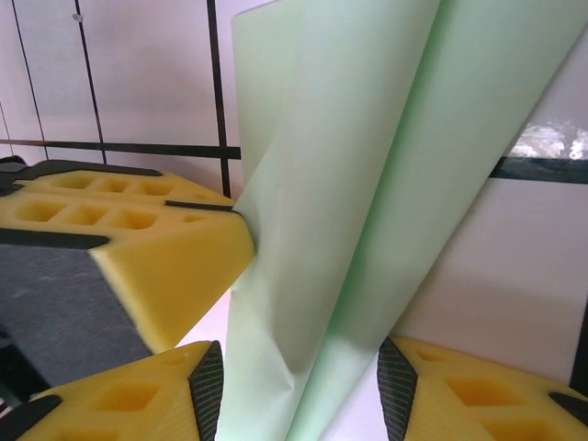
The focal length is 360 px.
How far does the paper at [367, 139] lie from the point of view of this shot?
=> 70 mm.
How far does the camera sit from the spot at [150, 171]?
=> 122 mm.
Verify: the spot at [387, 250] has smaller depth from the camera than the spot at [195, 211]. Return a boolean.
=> True
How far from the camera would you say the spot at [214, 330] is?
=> 149 mm.
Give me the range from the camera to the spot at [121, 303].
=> 84 mm.
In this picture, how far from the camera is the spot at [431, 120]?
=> 66 mm.
